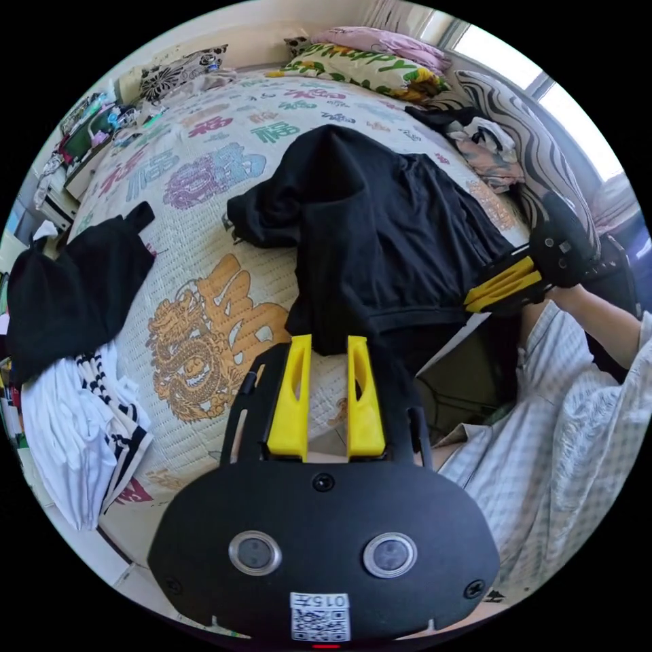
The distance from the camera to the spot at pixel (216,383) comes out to eight inches.
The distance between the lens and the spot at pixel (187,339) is eight inches.
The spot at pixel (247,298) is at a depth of nine inches.
